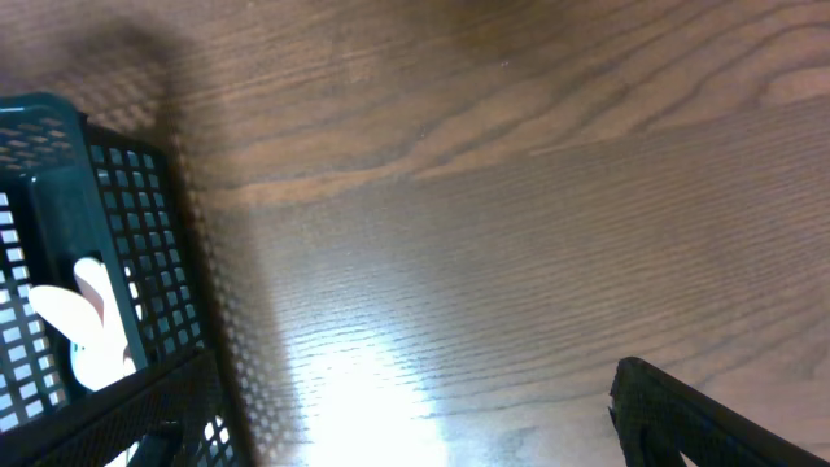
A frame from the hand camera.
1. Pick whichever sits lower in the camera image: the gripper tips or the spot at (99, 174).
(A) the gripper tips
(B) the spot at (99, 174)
A
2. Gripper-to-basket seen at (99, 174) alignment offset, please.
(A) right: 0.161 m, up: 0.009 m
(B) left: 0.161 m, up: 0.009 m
B
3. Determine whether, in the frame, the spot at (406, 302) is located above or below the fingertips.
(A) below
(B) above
B
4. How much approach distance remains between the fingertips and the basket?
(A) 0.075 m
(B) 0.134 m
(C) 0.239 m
B
